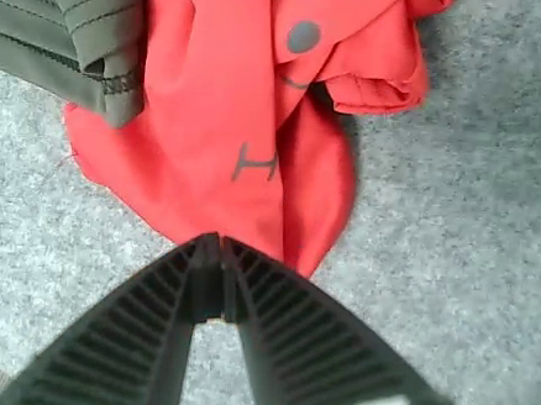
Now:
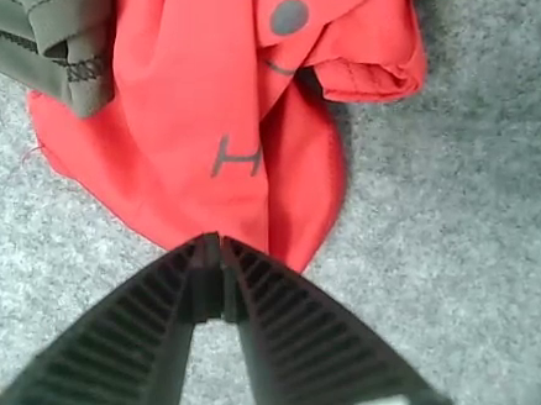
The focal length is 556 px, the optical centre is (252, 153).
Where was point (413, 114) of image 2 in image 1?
[417, 126]
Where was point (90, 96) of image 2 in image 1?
[124, 108]
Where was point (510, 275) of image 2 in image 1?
[510, 278]
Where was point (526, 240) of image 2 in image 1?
[524, 244]
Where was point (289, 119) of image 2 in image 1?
[303, 129]
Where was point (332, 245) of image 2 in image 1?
[342, 248]
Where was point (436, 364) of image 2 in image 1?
[440, 362]
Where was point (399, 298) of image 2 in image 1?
[405, 298]
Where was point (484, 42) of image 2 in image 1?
[483, 60]
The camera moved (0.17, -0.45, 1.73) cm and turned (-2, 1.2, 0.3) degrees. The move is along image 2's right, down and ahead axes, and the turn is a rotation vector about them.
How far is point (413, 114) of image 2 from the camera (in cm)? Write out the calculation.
Same point in image 1: (417, 126)
Lens distortion: small
Without the rotation = (417, 126) rotated by (2, -1.2, -0.3) degrees = (405, 106)
Parallax in x = 405 - 413 = -8 px, too small to triangulate
Estimated depth: about 20.2 cm
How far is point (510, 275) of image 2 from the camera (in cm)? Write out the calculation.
Same point in image 1: (510, 278)
Lens distortion: small
Without the rotation = (510, 278) rotated by (2, -1.2, -0.3) degrees = (495, 255)
Parallax in y = 255 - 275 = -20 px
Pixels from centre = 255 - 153 = 102 px
Depth = (focal length * move down - pixels from centre * move ahead) / parallax = (556 * (-0.45) - 102 * 1.73) / (-20) = (-250.2 - 176.46) / (-20) = -426.66 / (-20) = 21.3 cm
